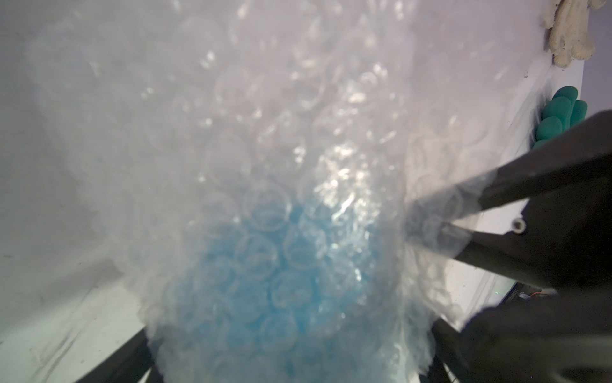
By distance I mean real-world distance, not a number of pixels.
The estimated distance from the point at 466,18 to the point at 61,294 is 32 cm.
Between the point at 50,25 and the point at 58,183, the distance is 6 cm.
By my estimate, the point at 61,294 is 10 cm from the camera.
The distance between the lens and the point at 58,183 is 9 cm.
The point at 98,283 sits 10 cm from the camera.
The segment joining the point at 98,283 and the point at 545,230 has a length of 20 cm.
